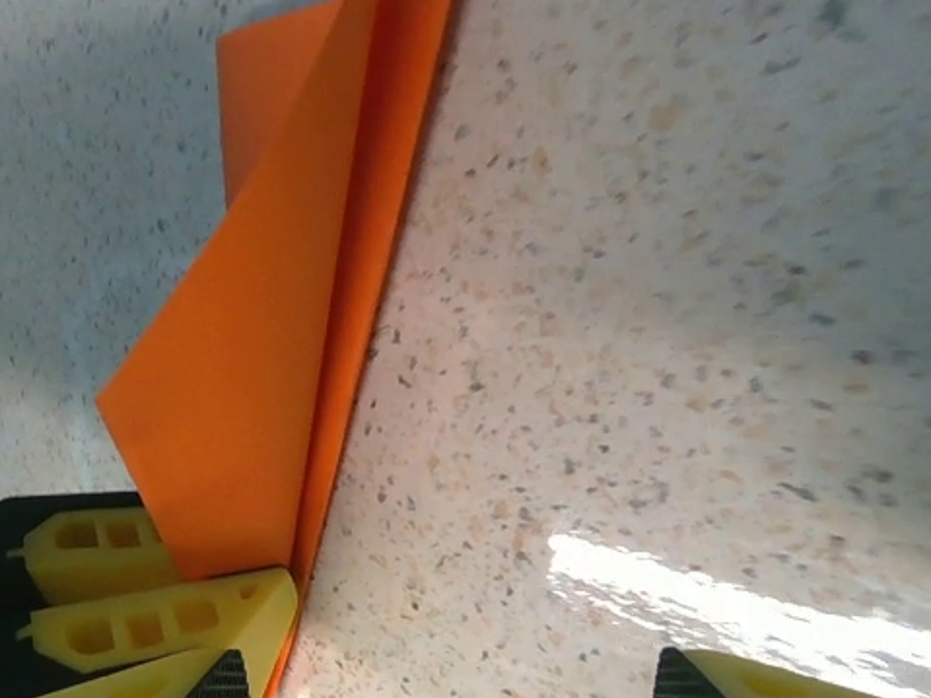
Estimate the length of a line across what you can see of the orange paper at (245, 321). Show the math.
Physical span ≈ 13.6 cm
Edges: (183, 574), (325, 3)
Span in the image = √((325 - 183)² + (574 - 3)²) = 588 px
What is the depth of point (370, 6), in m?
0.14
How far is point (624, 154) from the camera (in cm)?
12.7
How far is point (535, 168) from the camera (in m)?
0.14
